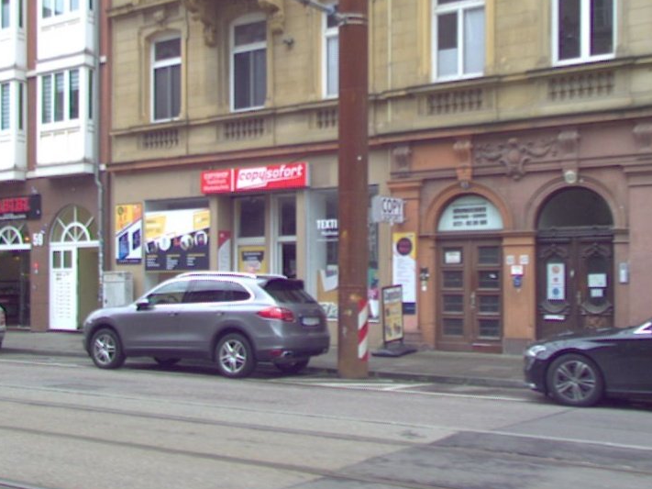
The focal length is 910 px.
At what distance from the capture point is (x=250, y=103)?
22.5 metres

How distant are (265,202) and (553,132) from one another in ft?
24.1

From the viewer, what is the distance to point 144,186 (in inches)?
894

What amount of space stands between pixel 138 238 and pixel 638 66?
12.3 m

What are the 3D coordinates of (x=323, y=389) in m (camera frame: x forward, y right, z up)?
(13.84, -0.05, -2.13)

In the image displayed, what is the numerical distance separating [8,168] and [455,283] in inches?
528

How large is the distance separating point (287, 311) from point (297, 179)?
5.73 m

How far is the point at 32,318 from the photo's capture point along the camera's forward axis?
2479cm

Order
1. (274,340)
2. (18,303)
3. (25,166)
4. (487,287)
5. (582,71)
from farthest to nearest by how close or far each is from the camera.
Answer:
(18,303)
(25,166)
(487,287)
(582,71)
(274,340)

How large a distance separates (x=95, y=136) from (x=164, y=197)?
2917mm

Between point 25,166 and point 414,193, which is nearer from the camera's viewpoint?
point 414,193

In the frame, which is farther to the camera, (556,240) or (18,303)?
(18,303)

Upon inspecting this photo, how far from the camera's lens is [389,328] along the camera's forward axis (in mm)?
17854

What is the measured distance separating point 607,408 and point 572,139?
656 centimetres

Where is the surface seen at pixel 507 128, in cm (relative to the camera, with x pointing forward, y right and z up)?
(1725, 333, 207)

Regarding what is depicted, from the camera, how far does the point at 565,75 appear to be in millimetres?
16838

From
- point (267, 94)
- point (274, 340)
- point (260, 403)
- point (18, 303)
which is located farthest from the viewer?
point (18, 303)

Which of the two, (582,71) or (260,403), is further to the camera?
(582,71)

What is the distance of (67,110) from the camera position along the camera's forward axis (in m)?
23.7

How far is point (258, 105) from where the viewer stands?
21.3 metres

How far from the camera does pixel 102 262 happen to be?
86.5 feet

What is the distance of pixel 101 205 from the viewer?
23.3 metres

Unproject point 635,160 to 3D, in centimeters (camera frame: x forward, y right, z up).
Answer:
(1621, 532, 141)
